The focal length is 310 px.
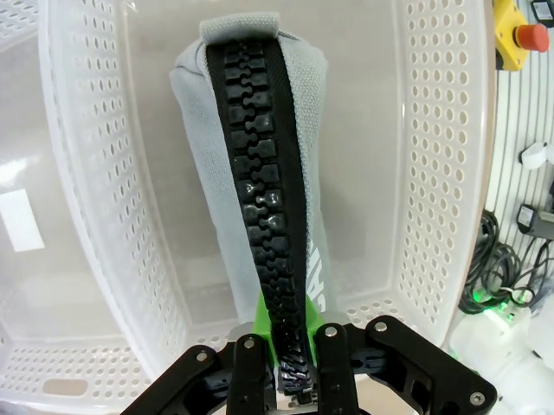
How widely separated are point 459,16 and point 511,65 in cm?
28.9

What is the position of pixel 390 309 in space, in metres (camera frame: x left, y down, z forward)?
(-0.102, 0.081, 0.247)

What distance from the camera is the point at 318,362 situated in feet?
0.318

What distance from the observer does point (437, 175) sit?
0.189 m

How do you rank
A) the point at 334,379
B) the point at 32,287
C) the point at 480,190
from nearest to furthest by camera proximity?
the point at 334,379 < the point at 480,190 < the point at 32,287

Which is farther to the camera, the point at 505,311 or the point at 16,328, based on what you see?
the point at 505,311

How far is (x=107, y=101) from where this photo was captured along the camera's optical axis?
0.148 metres

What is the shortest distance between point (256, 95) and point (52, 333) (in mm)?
281

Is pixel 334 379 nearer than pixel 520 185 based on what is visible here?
Yes

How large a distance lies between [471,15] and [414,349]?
176 mm

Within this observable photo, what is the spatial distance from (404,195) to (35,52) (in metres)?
0.292

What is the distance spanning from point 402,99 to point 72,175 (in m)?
0.213

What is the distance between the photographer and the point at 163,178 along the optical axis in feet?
0.674

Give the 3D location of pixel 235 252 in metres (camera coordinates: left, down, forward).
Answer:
(0.018, 0.019, 0.157)

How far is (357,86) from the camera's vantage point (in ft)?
0.692

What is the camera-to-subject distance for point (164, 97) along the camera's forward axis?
186 millimetres

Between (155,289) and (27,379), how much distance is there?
0.167 m

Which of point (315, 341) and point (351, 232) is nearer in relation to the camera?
point (315, 341)

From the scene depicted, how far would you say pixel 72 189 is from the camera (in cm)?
11.7

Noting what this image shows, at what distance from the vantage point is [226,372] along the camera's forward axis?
0.343 ft

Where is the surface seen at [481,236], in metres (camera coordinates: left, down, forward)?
(-0.358, 0.038, 0.451)

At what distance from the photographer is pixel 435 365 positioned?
0.289 feet

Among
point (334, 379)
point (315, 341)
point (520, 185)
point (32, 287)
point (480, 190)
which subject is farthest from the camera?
point (520, 185)
